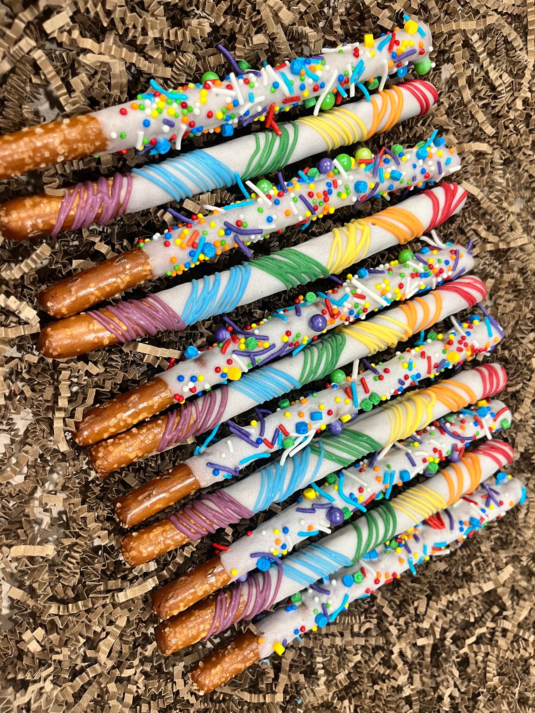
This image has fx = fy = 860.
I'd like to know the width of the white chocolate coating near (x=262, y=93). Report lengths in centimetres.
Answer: approximately 1.8 cm
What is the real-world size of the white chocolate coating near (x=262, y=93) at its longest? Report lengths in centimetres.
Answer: approximately 14.1 cm
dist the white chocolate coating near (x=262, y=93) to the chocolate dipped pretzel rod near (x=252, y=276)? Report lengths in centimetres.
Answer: approximately 7.7 cm
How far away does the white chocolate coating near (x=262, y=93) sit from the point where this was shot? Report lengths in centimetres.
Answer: approximately 36.1 cm
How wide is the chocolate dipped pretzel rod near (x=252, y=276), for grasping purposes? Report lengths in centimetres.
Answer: approximately 1.6 cm
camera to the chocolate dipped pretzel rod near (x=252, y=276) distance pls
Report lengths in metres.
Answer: approximately 0.369 m
